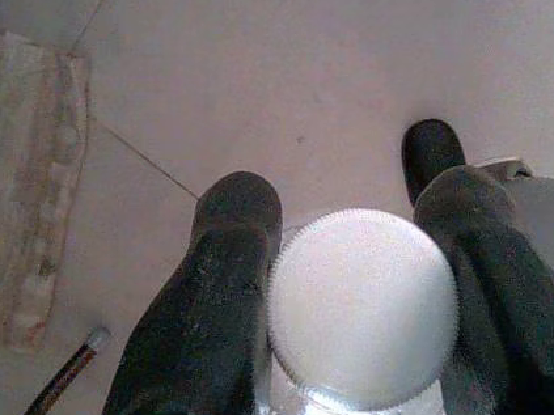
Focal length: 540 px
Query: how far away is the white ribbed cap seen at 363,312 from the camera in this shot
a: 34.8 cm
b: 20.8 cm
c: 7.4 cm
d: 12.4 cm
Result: c
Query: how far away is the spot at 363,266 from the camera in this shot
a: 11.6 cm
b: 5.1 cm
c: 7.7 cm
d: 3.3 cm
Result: c
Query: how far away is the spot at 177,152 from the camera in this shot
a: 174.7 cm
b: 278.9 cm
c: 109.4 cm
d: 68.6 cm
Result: d
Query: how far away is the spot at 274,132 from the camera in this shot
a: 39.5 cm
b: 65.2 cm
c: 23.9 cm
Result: b
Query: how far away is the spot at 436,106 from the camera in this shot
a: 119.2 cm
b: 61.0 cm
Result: b
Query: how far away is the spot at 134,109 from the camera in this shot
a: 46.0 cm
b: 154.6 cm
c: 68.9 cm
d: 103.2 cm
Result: c
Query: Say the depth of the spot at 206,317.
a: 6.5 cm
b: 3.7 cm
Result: a
